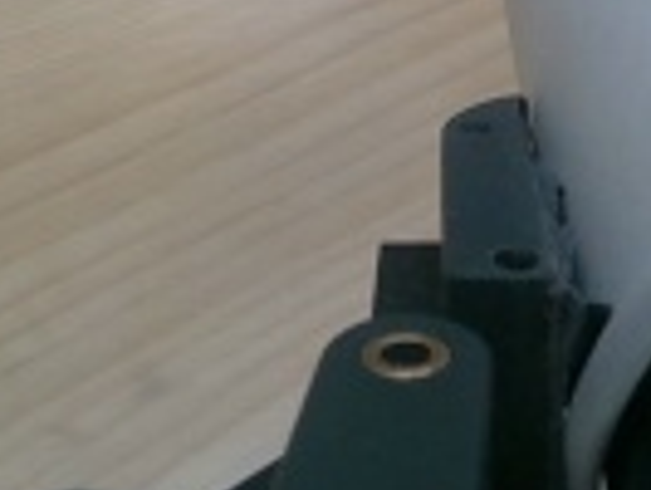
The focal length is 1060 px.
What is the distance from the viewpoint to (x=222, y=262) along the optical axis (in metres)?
0.223

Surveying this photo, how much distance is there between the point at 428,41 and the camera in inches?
10.36

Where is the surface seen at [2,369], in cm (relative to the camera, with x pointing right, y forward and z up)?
(-5.8, 20.6, -2.2)

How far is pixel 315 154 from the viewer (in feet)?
0.789

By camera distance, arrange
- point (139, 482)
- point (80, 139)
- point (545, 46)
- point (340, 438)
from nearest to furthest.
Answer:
point (340, 438) → point (545, 46) → point (139, 482) → point (80, 139)

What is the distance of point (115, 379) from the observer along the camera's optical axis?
207mm

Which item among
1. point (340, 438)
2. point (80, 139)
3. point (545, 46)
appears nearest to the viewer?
point (340, 438)

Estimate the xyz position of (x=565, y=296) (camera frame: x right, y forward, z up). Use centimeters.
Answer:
(1.8, 7.9, -0.4)

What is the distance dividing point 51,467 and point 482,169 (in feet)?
0.420

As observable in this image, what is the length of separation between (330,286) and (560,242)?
0.139 metres

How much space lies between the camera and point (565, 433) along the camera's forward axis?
8.0 centimetres

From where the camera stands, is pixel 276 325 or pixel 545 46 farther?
pixel 276 325

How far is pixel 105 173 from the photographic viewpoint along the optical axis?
9.11 inches

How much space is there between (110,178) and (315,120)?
48 millimetres

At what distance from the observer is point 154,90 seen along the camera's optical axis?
0.806 feet

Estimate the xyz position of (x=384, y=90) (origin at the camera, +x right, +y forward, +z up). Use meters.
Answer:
(0.015, 0.253, 0.037)

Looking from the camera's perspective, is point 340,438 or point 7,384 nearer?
point 340,438

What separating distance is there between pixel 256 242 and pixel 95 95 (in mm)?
52

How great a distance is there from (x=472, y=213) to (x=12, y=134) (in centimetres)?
16.9

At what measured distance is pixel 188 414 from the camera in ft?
0.671

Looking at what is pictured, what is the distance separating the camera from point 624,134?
0.264 ft

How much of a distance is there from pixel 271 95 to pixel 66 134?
0.152 ft
